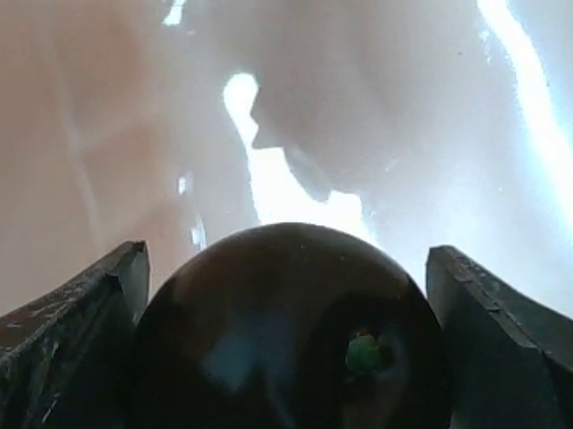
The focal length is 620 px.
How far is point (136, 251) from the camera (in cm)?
13.5
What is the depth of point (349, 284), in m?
0.12
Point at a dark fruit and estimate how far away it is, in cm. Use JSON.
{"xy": [289, 376], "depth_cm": 10.9}
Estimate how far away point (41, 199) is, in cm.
22.7
